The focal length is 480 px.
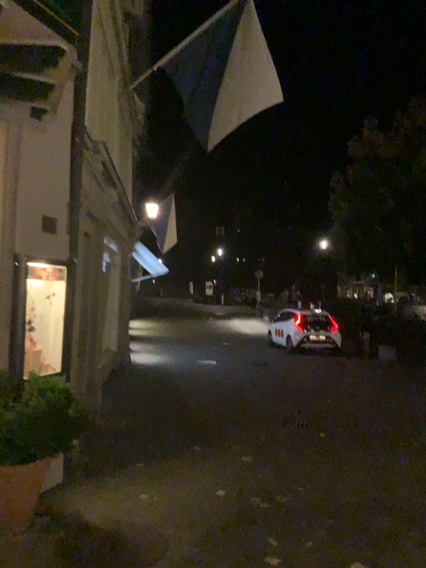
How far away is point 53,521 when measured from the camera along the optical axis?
11.2 ft

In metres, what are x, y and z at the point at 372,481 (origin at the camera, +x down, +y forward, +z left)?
(1.91, 4.46, -1.50)

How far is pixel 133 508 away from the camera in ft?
12.2

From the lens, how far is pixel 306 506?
391cm

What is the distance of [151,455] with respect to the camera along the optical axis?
195 inches

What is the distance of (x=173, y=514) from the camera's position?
12.0ft

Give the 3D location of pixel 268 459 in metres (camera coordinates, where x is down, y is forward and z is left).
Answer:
(1.89, 4.95, -0.59)

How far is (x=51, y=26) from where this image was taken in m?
2.75

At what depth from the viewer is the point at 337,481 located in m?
4.44

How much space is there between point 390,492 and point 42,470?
9.73 ft

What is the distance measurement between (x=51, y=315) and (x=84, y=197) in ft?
4.04

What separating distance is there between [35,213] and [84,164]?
34.8 inches

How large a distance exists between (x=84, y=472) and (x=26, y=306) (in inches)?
68.2

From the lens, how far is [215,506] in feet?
12.6

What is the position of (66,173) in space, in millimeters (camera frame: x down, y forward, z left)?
(-906, 4121, 1259)

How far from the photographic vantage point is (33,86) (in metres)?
3.27
